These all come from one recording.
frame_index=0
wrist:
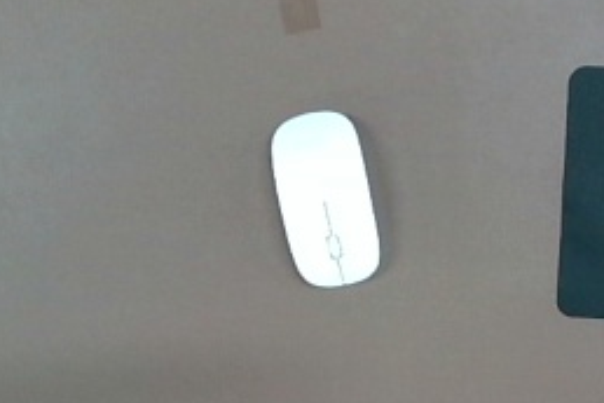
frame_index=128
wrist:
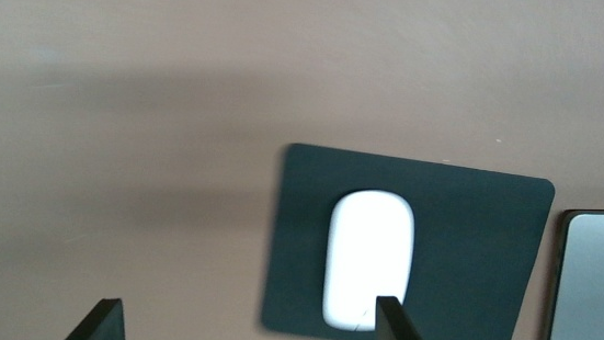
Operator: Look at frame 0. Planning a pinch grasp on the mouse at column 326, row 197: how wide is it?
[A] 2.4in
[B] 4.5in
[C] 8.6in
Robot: A
